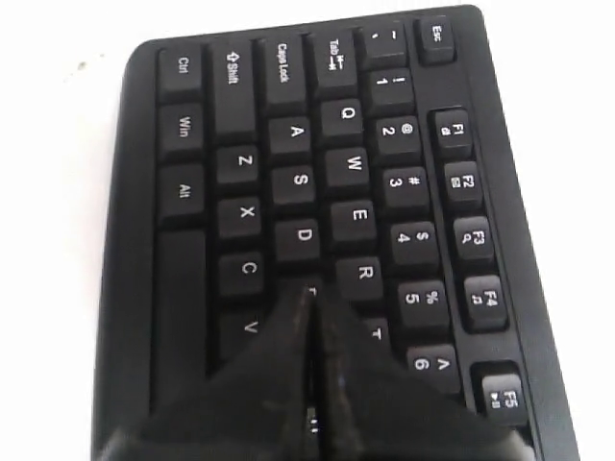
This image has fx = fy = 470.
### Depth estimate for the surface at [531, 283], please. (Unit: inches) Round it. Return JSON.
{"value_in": 6}

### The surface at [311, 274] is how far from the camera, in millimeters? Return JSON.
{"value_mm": 155}

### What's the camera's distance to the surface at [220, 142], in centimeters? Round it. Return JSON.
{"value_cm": 17}

